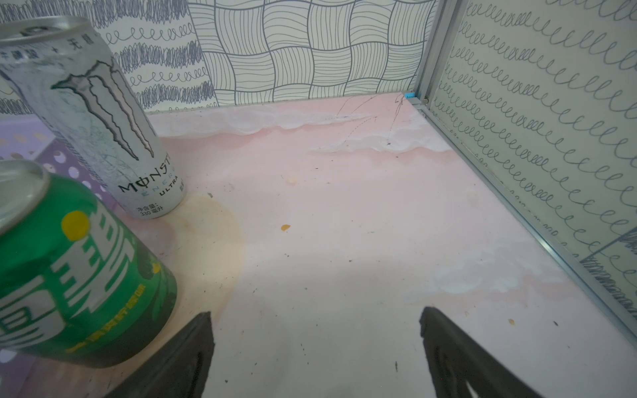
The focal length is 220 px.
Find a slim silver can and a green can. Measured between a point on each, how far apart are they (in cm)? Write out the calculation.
Slim silver can: pixel (58, 67), depth ≈ 12.9 cm
Green can: pixel (89, 291), depth ≈ 10.4 cm
Offset in the image plane ≈ 12.0 cm
Depth offset = 12.9 - 10.4 = 2.5 cm
Distance = sqrt(offset in the image plane^2 + depth offset^2) = sqrt(12.0^2 + 2.5^2) = 12.3 cm
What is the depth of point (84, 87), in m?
0.14
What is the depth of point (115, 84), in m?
0.15
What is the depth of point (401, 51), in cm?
40.3
